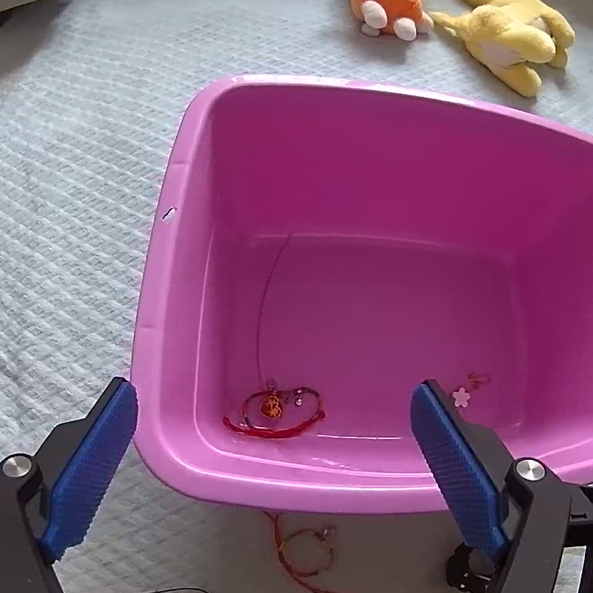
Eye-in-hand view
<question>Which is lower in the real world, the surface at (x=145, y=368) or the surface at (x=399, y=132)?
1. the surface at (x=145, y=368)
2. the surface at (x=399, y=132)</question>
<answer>2</answer>
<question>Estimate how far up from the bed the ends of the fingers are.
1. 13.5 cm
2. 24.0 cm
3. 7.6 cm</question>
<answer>2</answer>
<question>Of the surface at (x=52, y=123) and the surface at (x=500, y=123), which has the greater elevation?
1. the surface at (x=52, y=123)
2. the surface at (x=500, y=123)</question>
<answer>2</answer>
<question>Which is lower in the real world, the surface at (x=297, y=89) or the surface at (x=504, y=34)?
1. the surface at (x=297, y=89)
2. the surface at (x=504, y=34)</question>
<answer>2</answer>
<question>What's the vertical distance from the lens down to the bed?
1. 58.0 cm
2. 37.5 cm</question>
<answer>2</answer>
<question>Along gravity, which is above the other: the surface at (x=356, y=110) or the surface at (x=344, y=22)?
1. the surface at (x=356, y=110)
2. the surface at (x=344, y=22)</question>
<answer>1</answer>
